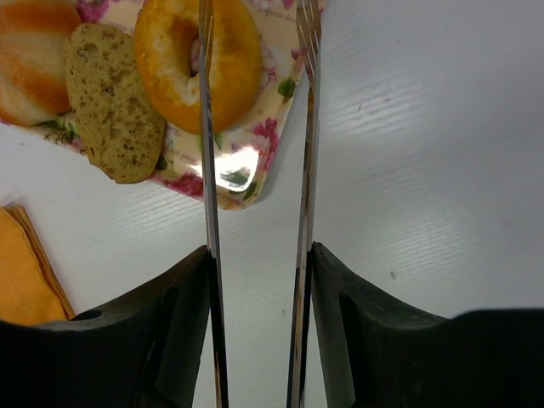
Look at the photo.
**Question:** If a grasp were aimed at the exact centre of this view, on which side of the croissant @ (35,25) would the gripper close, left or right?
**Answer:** right

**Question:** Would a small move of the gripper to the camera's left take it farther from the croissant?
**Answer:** no

